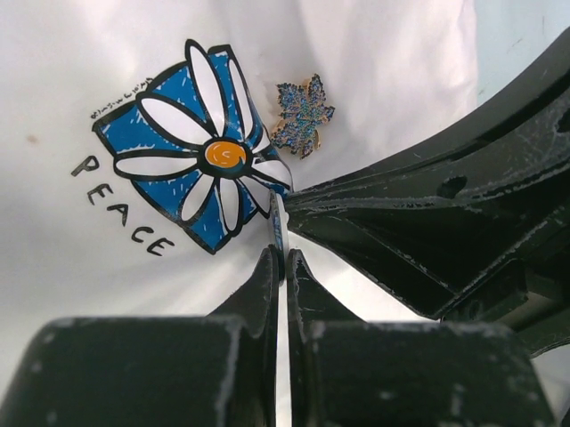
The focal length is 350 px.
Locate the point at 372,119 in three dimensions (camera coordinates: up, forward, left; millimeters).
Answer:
(54, 193, -47)

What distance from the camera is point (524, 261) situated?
10.1 cm

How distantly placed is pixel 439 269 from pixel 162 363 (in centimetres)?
11.4

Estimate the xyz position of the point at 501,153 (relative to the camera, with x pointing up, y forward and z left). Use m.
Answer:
(0.017, 0.095, -0.059)

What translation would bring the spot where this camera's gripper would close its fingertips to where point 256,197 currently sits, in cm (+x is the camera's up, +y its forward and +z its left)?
(2.6, 0.9, 1.2)

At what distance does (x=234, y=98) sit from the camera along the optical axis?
0.467ft

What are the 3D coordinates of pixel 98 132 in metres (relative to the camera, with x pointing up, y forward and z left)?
(0.030, 0.124, 0.068)

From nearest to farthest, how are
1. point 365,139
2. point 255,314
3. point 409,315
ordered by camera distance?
point 255,314 → point 365,139 → point 409,315

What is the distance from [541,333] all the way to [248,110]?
0.430 feet

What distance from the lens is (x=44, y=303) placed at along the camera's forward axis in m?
0.124

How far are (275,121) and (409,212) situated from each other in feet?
0.244

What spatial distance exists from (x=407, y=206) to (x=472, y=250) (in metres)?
0.026

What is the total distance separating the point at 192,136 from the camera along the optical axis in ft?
0.454

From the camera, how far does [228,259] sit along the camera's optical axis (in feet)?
0.527

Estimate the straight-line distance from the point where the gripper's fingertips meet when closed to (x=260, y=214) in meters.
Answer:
0.025

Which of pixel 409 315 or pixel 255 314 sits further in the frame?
pixel 409 315

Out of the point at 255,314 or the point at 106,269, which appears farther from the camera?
the point at 106,269

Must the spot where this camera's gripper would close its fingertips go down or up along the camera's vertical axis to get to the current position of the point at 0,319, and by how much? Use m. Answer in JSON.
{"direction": "down", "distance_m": 0.018}

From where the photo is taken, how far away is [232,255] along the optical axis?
0.161 meters

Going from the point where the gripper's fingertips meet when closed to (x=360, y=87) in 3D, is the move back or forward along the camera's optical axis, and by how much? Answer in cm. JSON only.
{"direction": "forward", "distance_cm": 3.5}

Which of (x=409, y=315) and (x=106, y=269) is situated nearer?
(x=106, y=269)

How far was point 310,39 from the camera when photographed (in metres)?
0.163

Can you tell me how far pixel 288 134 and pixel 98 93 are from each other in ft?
0.261

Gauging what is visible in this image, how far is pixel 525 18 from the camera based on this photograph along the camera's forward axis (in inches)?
10.73

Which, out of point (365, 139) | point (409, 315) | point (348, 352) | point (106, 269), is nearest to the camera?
point (348, 352)

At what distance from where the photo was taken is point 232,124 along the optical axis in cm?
14.2

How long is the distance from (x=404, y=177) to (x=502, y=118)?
3.3 cm
